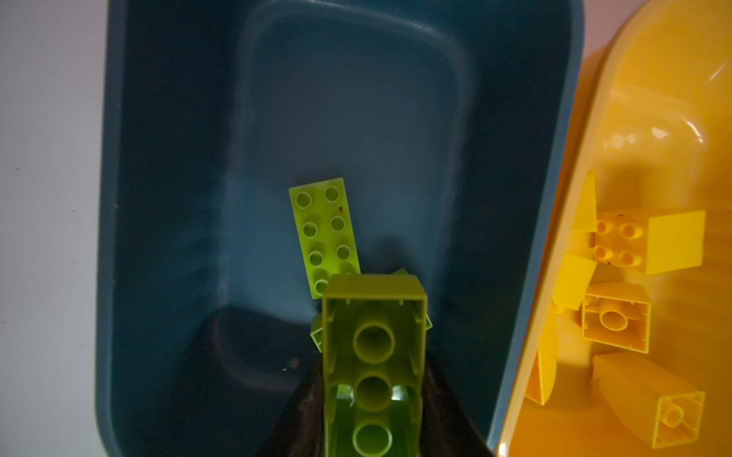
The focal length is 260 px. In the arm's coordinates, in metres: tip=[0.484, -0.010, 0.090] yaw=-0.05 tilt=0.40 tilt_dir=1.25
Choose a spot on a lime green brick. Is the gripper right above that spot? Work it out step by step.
Lime green brick: pixel (374, 347)
Spot straight below the gripper: (365, 372)
Error right in the picture ~ 0.001 m
Error up in the picture ~ 0.016 m
Picture right, in the arm's axes = (cos(yaw), sin(yaw)) = (cos(-0.05), sin(-0.05)) = (0.999, -0.050)
Picture up, in the arm's axes = (-sin(yaw), cos(yaw)) = (0.050, 0.999)
Move = error right * picture right + error up * picture up = 0.001 * (0.999, -0.050) + 0.016 * (0.050, 0.999) = (0.002, 0.016) m
Goal = tip + move = (0.484, -0.010) + (0.002, 0.016) = (0.486, 0.006) m
Length of the move = sqrt(0.002**2 + 0.016**2) = 0.016 m
Lined up (within 0.02 m)? 0.016 < 0.02, so yes
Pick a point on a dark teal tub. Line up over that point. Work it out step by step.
Dark teal tub: pixel (158, 198)
Spot straight below the gripper: (365, 372)
Error right in the picture ~ -0.082 m
Error up in the picture ~ 0.060 m
Picture right, in the arm's axes = (cos(yaw), sin(yaw)) = (cos(-0.05), sin(-0.05)) = (0.999, -0.050)
Picture up, in the arm's axes = (-sin(yaw), cos(yaw)) = (0.050, 0.999)
Move = error right * picture right + error up * picture up = -0.082 * (0.999, -0.050) + 0.060 * (0.050, 0.999) = (-0.079, 0.064) m
Goal = tip + move = (0.484, -0.010) + (-0.079, 0.064) = (0.405, 0.054) m
Length of the move = sqrt((-0.079)**2 + 0.064**2) = 0.102 m
Already lined up (within 0.02 m)? 0.102 >= 0.02, so no
